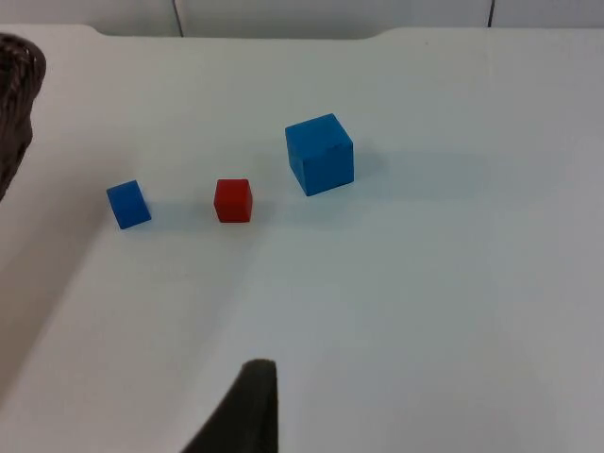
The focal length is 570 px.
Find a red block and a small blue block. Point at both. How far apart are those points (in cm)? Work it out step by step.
Red block: pixel (234, 200), depth ≈ 51.2 cm
Small blue block: pixel (128, 205), depth ≈ 52.2 cm
Gap in the image plane ≈ 9.6 cm
Depth gap = 52.2 − 51.2 = 1.0 cm
Total distance = √(gap in the image plane² + depth gap²) = √(9.6² + 1.0²) = 9.7 cm
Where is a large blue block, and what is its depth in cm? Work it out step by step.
Position in the image: (320, 153)
Edges: (310, 120), (332, 188)
Apparent size = √((332 − 310)² + (188 − 120)²) = 71 px
Real size ≈ 6.7 cm
Distance from the camera = focal length × real size / apparent size = 570 × 6.7 / 71 = 53.8 cm
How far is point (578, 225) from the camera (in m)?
0.496
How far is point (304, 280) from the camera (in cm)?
48.1
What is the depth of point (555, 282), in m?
0.460
